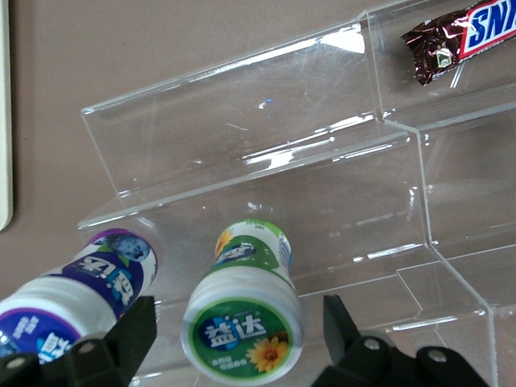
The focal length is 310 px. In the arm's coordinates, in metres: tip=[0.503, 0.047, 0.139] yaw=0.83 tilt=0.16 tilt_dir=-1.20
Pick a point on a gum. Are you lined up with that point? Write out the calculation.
Gum: at (238, 305)
Going straight down, the gripper lands at: (242, 300)
Gap right in the image ≈ 0.002 m
Gap up in the image ≈ 0.013 m
Image right, in the arm's axes = (cos(yaw), sin(yaw)) = (cos(0.83), sin(0.83)) = (0.675, 0.738)
Image up, in the arm's axes = (-sin(yaw), cos(yaw)) = (-0.738, 0.675)
Move = gap right × image right + gap up × image up = 0.002 × (0.675, 0.738) + 0.013 × (-0.738, 0.675) = (-0.008, 0.010) m
Goal = tip + move = (0.503, 0.047) + (-0.008, 0.010) = (0.495, 0.057) m
Length of the move = √((-0.008)² + 0.010²) = 0.013 m
Lined up (within 0.02 m)? 0.013 < 0.02, so yes
